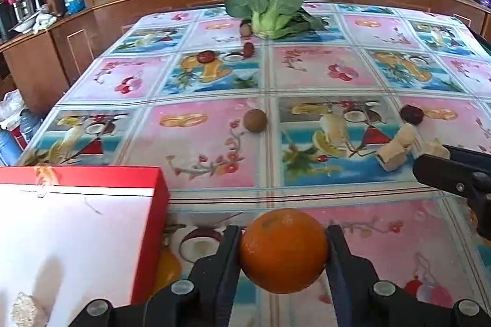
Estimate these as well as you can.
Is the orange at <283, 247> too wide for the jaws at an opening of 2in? No
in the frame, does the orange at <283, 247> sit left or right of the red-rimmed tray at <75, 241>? right
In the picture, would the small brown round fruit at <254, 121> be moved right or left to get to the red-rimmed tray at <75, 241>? left
